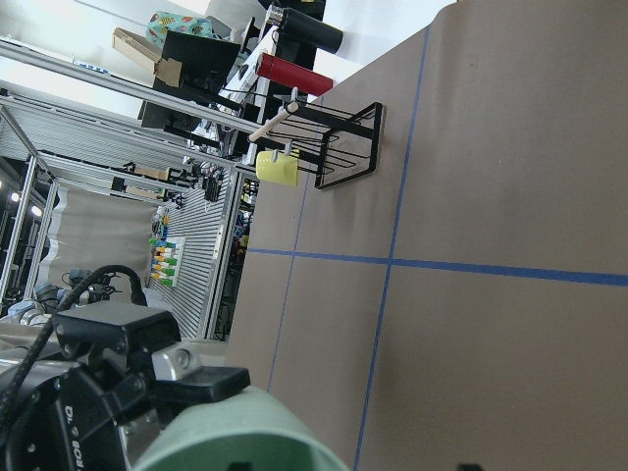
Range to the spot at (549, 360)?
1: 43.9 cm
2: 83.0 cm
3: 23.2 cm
1
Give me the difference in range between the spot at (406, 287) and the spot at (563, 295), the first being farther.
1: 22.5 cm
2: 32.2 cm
1
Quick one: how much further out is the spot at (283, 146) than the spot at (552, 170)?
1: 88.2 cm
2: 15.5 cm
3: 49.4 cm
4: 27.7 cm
3
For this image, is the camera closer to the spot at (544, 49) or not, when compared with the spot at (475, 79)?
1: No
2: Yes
2
